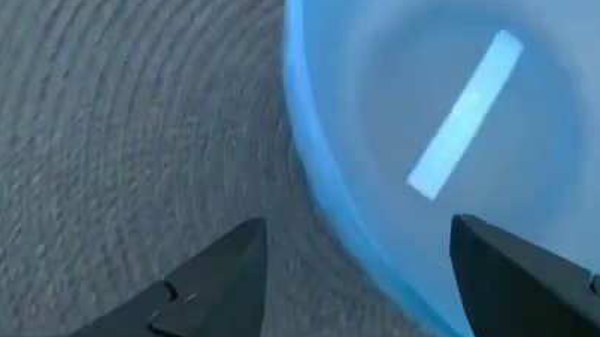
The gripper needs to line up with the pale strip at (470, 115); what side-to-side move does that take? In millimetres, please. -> I'd say 48 mm to the right.
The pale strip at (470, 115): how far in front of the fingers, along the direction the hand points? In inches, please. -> That'd be 2.9 in.
